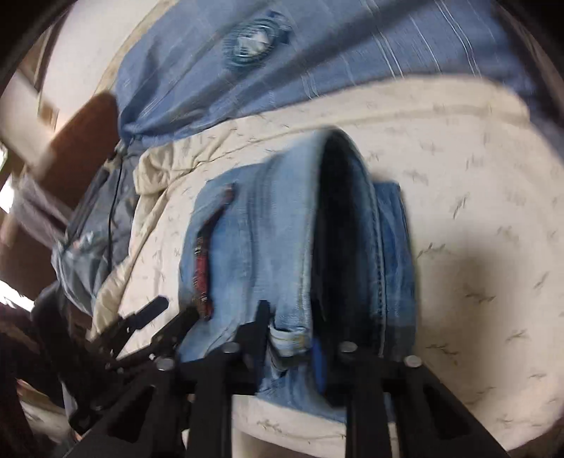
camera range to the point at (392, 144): 7.8 inches
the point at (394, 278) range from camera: 5.2 inches
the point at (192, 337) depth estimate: 6.5 inches
